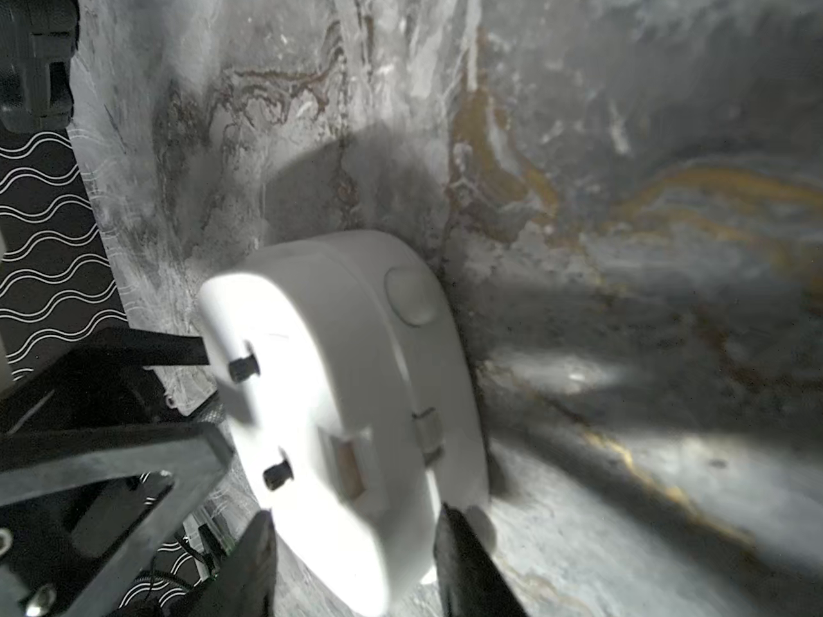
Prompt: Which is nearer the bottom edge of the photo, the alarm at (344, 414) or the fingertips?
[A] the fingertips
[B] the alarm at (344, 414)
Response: [A]

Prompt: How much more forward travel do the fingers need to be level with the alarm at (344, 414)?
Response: 8 mm

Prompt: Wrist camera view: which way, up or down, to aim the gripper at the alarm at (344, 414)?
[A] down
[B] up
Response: [B]

